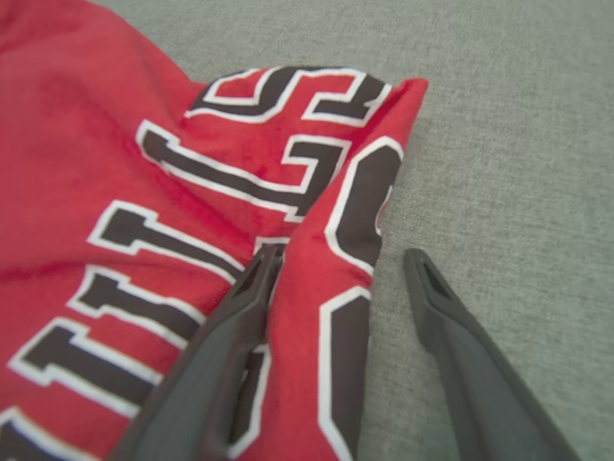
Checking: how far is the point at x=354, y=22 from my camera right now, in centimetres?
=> Roughly 15.5 centimetres from the viewpoint.
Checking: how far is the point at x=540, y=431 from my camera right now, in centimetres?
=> Roughly 5.0 centimetres from the viewpoint.
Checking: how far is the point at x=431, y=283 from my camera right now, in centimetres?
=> Roughly 8.4 centimetres from the viewpoint.
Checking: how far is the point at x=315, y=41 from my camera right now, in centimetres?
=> Roughly 15.4 centimetres from the viewpoint.
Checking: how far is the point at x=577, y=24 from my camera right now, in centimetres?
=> Roughly 13.2 centimetres from the viewpoint.
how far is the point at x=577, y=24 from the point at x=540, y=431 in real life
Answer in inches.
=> I get 6.9 inches.
